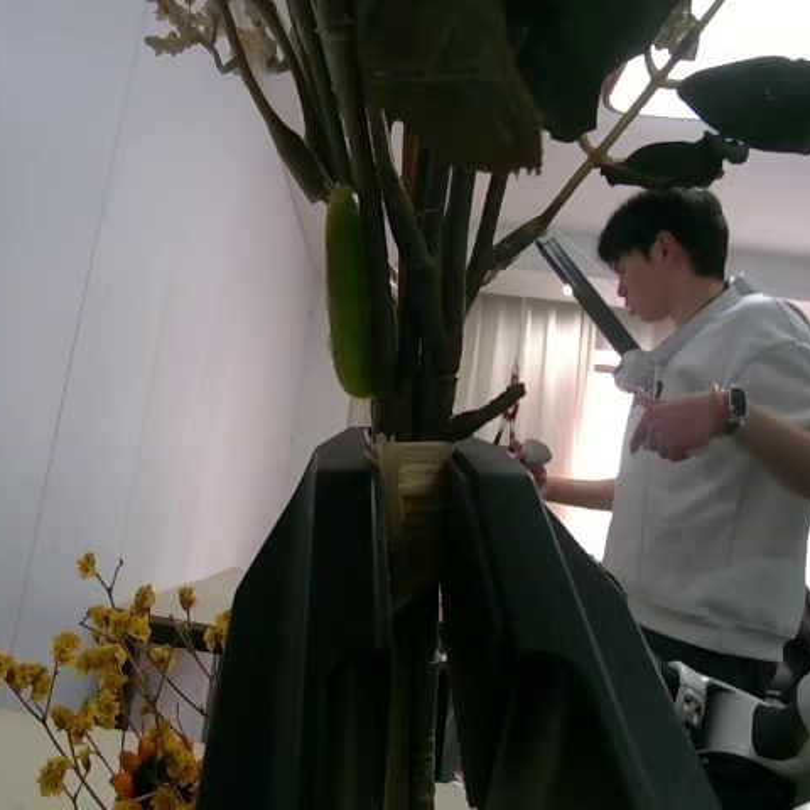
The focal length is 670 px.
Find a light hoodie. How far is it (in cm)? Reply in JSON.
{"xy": [707, 535], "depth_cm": 105.0}
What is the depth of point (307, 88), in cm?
9.8
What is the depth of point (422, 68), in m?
0.082
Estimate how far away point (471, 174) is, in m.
0.092
